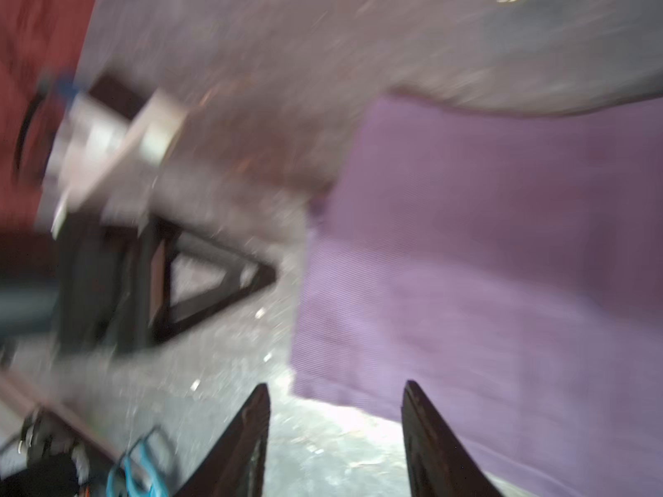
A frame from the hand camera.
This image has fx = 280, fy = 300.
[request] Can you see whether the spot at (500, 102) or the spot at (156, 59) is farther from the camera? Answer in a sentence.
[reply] It would be the spot at (156, 59).
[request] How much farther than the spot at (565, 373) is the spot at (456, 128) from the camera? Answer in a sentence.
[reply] It's 3.3 in farther away.
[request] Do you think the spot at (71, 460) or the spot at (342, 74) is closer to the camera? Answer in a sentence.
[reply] The closer one is the spot at (342, 74).
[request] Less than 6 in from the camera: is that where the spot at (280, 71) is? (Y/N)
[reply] N
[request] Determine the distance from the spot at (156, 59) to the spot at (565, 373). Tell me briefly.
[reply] Roughly 22.3 in.
